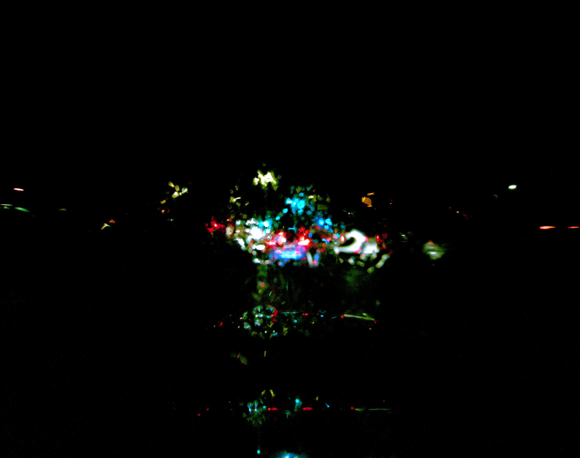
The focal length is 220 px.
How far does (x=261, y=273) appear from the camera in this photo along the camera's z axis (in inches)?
298

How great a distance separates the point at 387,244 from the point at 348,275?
6.80 ft

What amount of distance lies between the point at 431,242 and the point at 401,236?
3.51 ft

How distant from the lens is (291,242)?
809 centimetres

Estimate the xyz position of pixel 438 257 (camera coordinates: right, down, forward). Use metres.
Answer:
(5.48, 1.13, 8.26)

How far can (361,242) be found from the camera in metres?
8.89

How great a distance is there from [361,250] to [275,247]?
3.54 m

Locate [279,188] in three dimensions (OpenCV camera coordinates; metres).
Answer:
(-5.11, -13.39, 74.48)

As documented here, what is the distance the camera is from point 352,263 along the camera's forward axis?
8.89m

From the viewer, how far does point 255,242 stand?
2255 centimetres

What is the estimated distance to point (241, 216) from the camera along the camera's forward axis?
6862 millimetres

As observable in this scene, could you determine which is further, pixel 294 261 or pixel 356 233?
pixel 356 233

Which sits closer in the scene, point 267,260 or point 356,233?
point 267,260

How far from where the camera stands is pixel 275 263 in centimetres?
805

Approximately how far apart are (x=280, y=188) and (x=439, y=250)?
68.5 metres

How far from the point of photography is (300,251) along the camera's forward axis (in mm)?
8066

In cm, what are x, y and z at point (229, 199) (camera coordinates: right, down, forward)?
(-199, -84, 663)

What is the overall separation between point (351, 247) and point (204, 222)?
5685 millimetres

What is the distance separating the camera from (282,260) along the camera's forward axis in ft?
26.1

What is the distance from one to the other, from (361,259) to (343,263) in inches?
29.5
